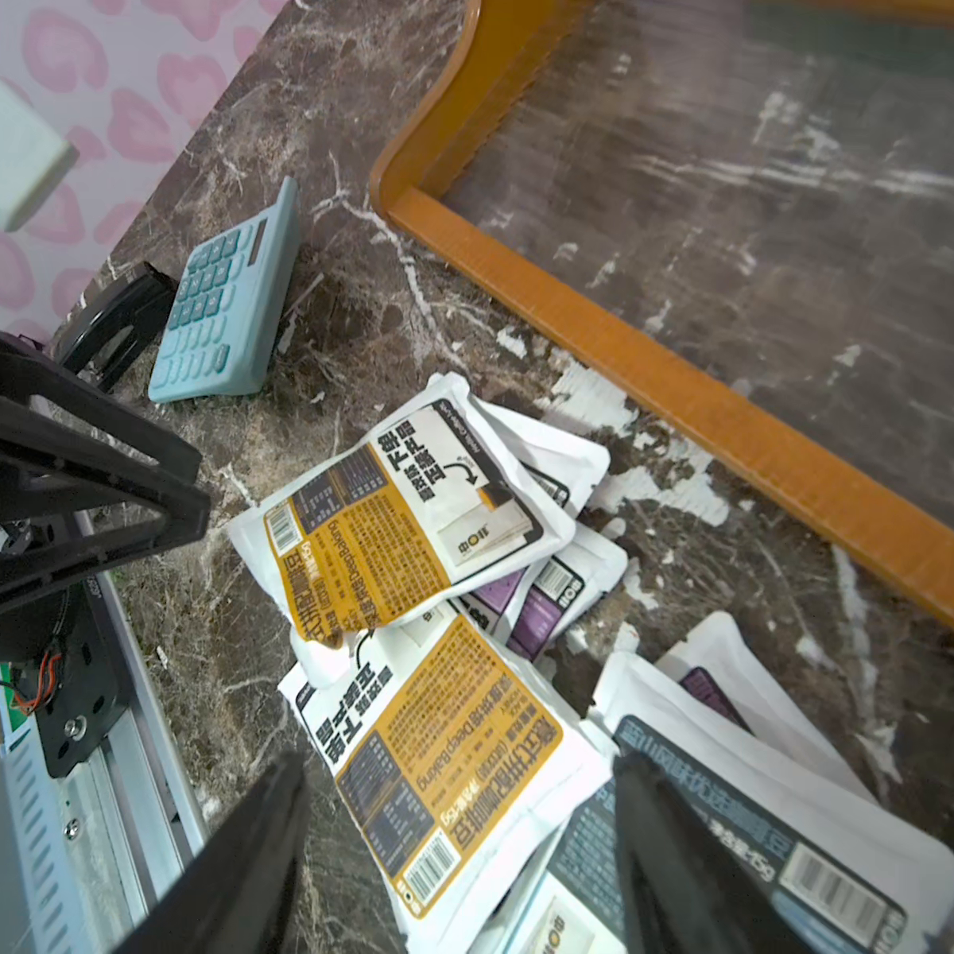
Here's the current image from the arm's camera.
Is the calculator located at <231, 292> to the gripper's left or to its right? left
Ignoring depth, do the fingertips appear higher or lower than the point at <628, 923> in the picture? higher
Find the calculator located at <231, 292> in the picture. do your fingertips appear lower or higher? lower
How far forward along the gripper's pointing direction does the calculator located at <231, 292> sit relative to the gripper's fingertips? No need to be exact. roughly 29 cm
